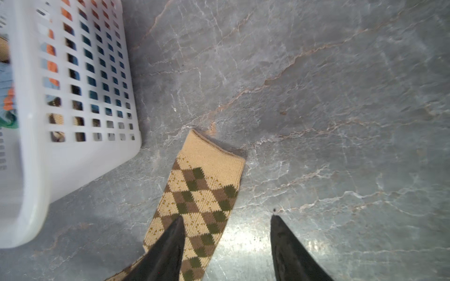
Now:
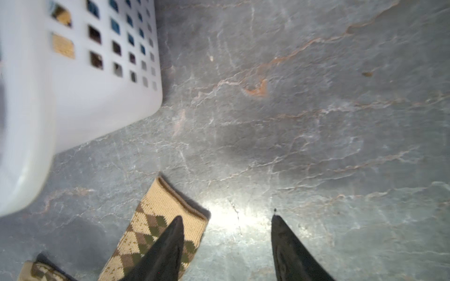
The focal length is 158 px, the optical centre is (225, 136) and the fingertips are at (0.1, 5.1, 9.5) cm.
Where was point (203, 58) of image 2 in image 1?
[169, 109]
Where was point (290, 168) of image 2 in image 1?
[241, 190]
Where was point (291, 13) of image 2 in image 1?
[225, 74]
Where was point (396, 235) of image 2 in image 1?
[328, 240]
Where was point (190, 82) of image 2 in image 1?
[161, 128]
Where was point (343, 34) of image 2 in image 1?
[262, 85]
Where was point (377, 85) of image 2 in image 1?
[291, 120]
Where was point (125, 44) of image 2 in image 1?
[103, 117]
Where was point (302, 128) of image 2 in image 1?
[245, 157]
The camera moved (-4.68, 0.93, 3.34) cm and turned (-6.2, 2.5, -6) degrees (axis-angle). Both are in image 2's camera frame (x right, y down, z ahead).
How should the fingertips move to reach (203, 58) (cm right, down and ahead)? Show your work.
Same point in image 1: (169, 109)
Lens distortion: small
Without the rotation = (169, 109) rotated by (6.2, -2.5, 6) degrees = (164, 84)
Shift in x = 164 − 203 = -39 px
Pixels from centre = 164 − 225 = -61 px
Depth = (focal length × move right − pixels from centre × move ahead) / shift = (158 × (-4.68) − (-61) × 3.34) / (-39) = (-739.44 − (-203.74)) / (-39) = -535.7 / (-39) = 13.7 cm
Right of the camera ≈ -1.9 cm
Down from the camera ≈ -6.4 cm
From the fingertips = (right, down, depth) − fingertips = (-1.9, -6.4, 13.7) − (0.1, 5.1, 9.5) = (-2.0, -11.5, 4.2) cm
Would closing now pinch that exact spot? no
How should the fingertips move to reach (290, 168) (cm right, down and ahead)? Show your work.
Same point in image 1: (241, 190)
Lens distortion: small
Without the rotation = (241, 190) rotated by (6.2, -2.5, 6) degrees = (229, 172)
Shift in x = 229 − 290 = -61 px
Pixels from centre = 229 − 225 = 4 px
Depth = (focal length × move right − pixels from centre × move ahead) / shift = (158 × (-4.68) − 4 × 3.34) / (-61) = (-739.44 − 13.36) / (-61) = -752.8 / (-61) = 12.3 cm
Right of the camera ≈ 5.0 cm
Down from the camera ≈ 2.3 cm
From the fingertips = (right, down, depth) − fingertips = (5.0, 2.3, 12.3) − (0.1, 5.1, 9.5) = (4.9, -2.8, 2.8) cm
Would closing now pinch that exact spot? no
